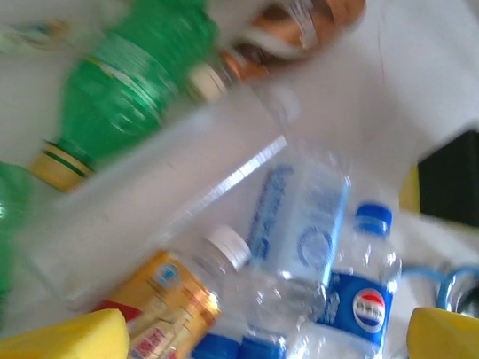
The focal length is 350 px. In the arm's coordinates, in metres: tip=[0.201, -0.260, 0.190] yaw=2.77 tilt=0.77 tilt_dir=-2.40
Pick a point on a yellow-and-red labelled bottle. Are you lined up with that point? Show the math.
Yellow-and-red labelled bottle: pixel (168, 301)
Going straight down, the gripper lands at: (188, 302)
Error right in the image ≈ -0.011 m
Error up in the image ≈ 0.000 m
Image right, in the arm's axes = (cos(yaw), sin(yaw)) = (cos(2.77), sin(2.77)) = (-0.932, 0.363)
Image up, in the arm's axes = (-sin(yaw), cos(yaw)) = (-0.363, -0.932)
Move = error right * image right + error up * image up = -0.011 * (-0.932, 0.363) + 0.000 * (-0.363, -0.932) = (0.010, -0.004) m
Goal = tip + move = (0.201, -0.260) + (0.010, -0.004) = (0.211, -0.264) m
Length of the move = sqrt(0.010^2 + (-0.004)^2) = 0.011 m
Lined up (within 0.02 m)? 0.011 < 0.02, so yes
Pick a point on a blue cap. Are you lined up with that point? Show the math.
Blue cap: pixel (262, 356)
Going straight down, the gripper lands at: (188, 302)
Error right in the image ≈ 0.051 m
Error up in the image ≈ -0.036 m
Image right, in the arm's axes = (cos(yaw), sin(yaw)) = (cos(2.77), sin(2.77)) = (-0.932, 0.363)
Image up, in the arm's axes = (-sin(yaw), cos(yaw)) = (-0.363, -0.932)
Move = error right * image right + error up * image up = 0.051 * (-0.932, 0.363) + (-0.036) * (-0.363, -0.932) = (-0.034, 0.052) m
Goal = tip + move = (0.201, -0.260) + (-0.034, 0.052) = (0.167, -0.208) m
Length of the move = sqrt((-0.034)^2 + 0.052^2) = 0.062 m
Lined up (within 0.02 m)? 0.062 >= 0.02, so no
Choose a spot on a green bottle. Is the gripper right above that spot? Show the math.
Green bottle: pixel (120, 90)
Going straight down, the gripper lands at: (188, 302)
Error right in the image ≈ -0.045 m
Error up in the image ≈ 0.120 m
Image right, in the arm's axes = (cos(yaw), sin(yaw)) = (cos(2.77), sin(2.77)) = (-0.932, 0.363)
Image up, in the arm's axes = (-sin(yaw), cos(yaw)) = (-0.363, -0.932)
Move = error right * image right + error up * image up = -0.045 * (-0.932, 0.363) + 0.120 * (-0.363, -0.932) = (-0.002, -0.128) m
Goal = tip + move = (0.201, -0.260) + (-0.002, -0.128) = (0.199, -0.388) m
Length of the move = sqrt((-0.002)^2 + (-0.128)^2) = 0.128 m
Lined up (within 0.02 m)? 0.128 >= 0.02, so no
